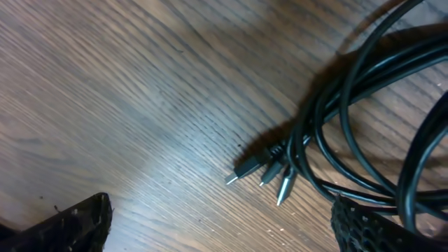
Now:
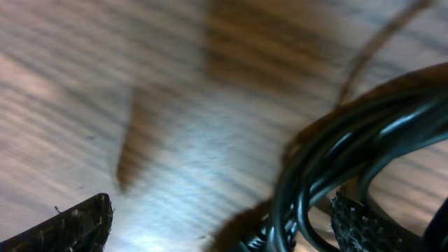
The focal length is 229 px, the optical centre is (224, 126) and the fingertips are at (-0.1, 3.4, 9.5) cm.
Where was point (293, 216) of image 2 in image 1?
[311, 129]
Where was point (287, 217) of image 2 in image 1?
[306, 129]
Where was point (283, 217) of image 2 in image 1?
[303, 128]
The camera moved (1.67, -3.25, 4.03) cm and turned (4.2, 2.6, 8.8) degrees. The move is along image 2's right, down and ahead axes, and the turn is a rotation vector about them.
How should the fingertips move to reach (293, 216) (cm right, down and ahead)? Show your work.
In image 1: (311, 129)
Lens distortion: small
Corrected for the turn = (311, 129) rotated by (-4.2, -2.6, -8.8) degrees = (300, 133)
Disparity in y = 133 - 216 = -83 px
Pixels from centre = 133 - 126 = 7 px
Depth = (focal length · move down - pixels from centre · move ahead) / disparity = (229 · (-3.25) - 7 · 4.03) / (-83) = (-744.25 - 28.21) / (-83) = -772.46 / (-83) = 9.3 cm
Right of the camera = (x - centre x) · depth / focal length = (293 - 224) · 9.3 / 229 = 2.8 cm
Down from the camera = (y - centre y) · depth / focal length = (216 - 126) · 9.3 / 229 = 3.7 cm
From the fingertips = (right, down, depth) - fingertips = (2.8, 3.7, 9.3) - (-0.1, 3.4, 9.5) = (2.9, 0.3, -0.2) cm
Is that point where the fingertips would close? maybe
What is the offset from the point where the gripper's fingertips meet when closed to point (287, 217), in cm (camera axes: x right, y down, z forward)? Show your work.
In image 1: (306, 129)
Lens distortion: small
Corrected for the turn = (306, 129) rotated by (-4.2, -2.6, -8.8) degrees = (295, 134)
Disparity in y = 134 - 217 = -83 px
Pixels from centre = 134 - 126 = 8 px
Depth = (focal length · move down - pixels from centre · move ahead) / disparity = (229 · (-3.25) - 8 · 4.03) / (-83) = (-744.25 - 32.24) / (-83) = -776.49 / (-83) = 9.4 cm
Right of the camera = (x - centre x) · depth / focal length = (287 - 224) · 9.4 / 229 = 2.6 cm
Down from the camera = (y - centre y) · depth / focal length = (217 - 126) · 9.4 / 229 = 3.7 cm
From the fingertips = (right, down, depth) - fingertips = (2.6, 3.7, 9.4) - (-0.1, 3.4, 9.5) = (2.7, 0.3, -0.1) cm
Is that point where the fingertips would close? maybe
